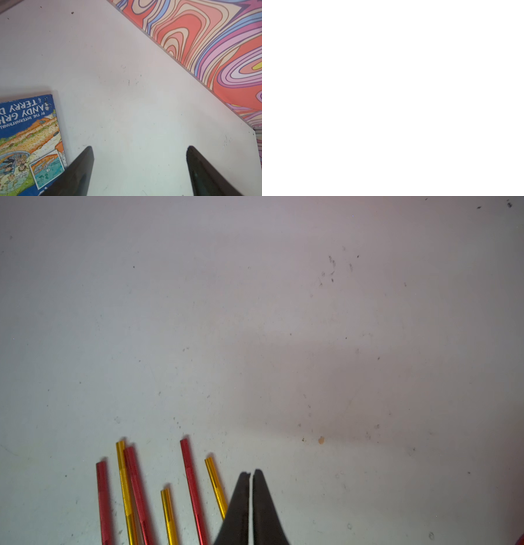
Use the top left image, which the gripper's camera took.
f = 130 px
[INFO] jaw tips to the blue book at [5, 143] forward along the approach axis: 0.067 meters.
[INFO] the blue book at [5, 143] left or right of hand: Left.
